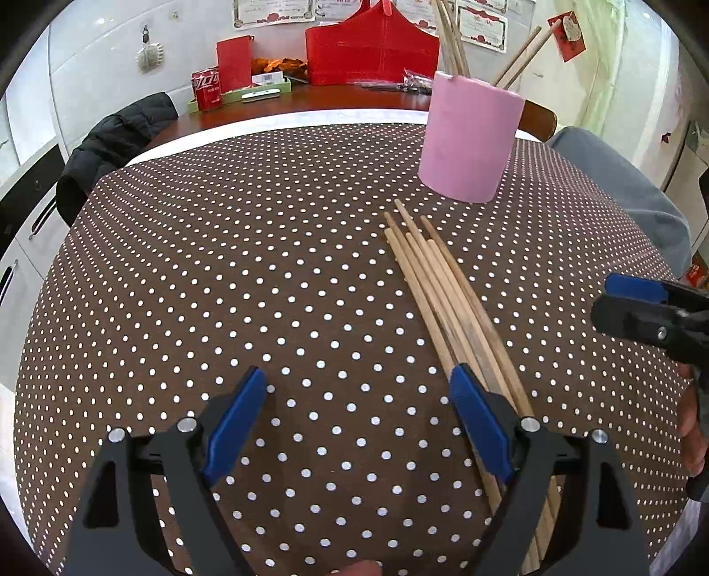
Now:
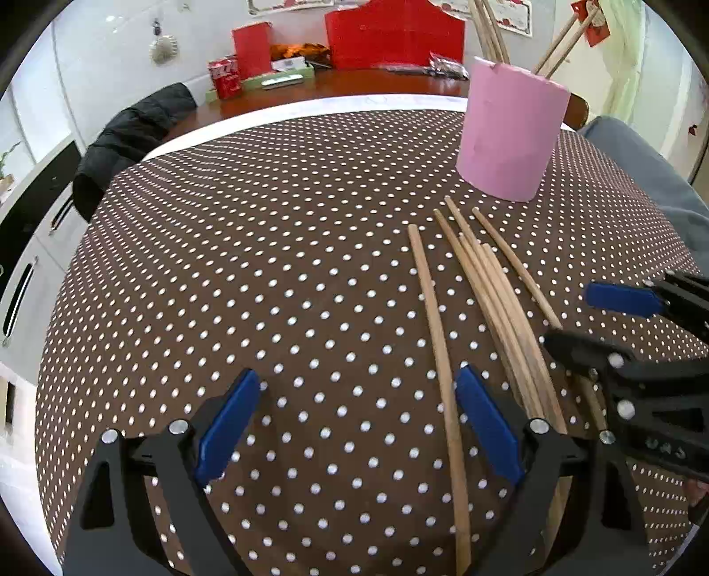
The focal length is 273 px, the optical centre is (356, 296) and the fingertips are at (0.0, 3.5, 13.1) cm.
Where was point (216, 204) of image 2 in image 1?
[196, 206]
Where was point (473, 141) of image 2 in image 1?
[434, 148]
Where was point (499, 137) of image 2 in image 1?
[457, 143]
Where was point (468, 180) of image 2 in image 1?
[428, 185]
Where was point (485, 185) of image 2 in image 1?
[444, 188]
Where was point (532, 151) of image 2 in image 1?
[488, 156]
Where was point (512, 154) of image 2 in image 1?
[469, 159]
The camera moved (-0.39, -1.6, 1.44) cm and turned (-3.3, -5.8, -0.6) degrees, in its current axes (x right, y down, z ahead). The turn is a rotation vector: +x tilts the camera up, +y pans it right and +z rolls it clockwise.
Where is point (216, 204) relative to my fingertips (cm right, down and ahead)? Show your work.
In image 1: (196, 206)
Lens distortion: too large to triangulate
Depth by eye ≈ 19.5 cm
Right of the camera ≈ -11.5 cm
Down from the camera ≈ -7.6 cm
Offset = (right, down, depth) − fingertips = (-11.5, -7.6, 19.5) − (0.0, 3.5, 13.1) = (-11.5, -11.1, 6.4) cm
If I closed now, would that point be between the fingertips? no
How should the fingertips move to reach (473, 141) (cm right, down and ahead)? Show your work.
In image 1: (434, 148)
Lens distortion: too large to triangulate
Depth by eye ≈ 17.3 cm
Right of the camera ≈ 9.1 cm
Down from the camera ≈ -12.1 cm
Offset = (right, down, depth) − fingertips = (9.1, -12.1, 17.3) − (0.0, 3.5, 13.1) = (9.1, -15.6, 4.2) cm
If I closed now, would that point be between the fingertips? no
